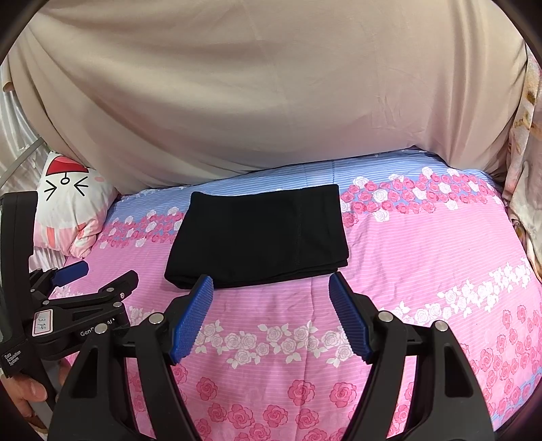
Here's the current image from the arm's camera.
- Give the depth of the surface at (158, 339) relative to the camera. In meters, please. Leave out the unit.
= 0.065
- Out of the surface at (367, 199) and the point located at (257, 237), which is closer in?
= point located at (257, 237)
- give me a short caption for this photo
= a gripper reaches over a pink floral bed where a piece of dark cloth is laid out.
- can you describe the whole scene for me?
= a dark piece of fabric lies on a bed with a pink, flowery cover. a beige cloth hangs behind it, and there's a white cushion with a red and black design on the left. black gripper parts show along the bottom and left edges.
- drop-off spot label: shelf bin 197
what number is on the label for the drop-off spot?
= the drop-off spot is labelled 197.
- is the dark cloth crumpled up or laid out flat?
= laid out flat
